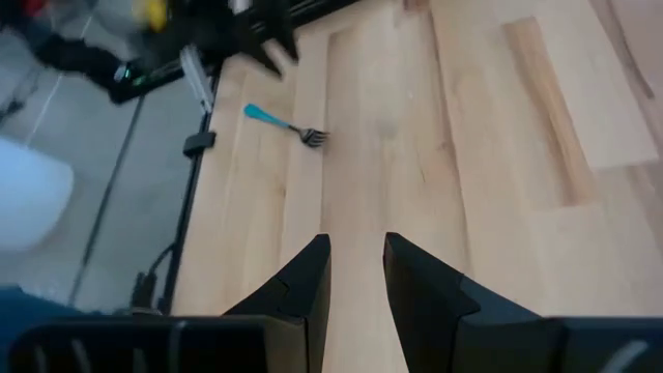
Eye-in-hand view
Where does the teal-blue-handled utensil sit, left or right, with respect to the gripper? left
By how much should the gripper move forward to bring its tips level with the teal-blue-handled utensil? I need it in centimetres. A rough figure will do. around 29cm
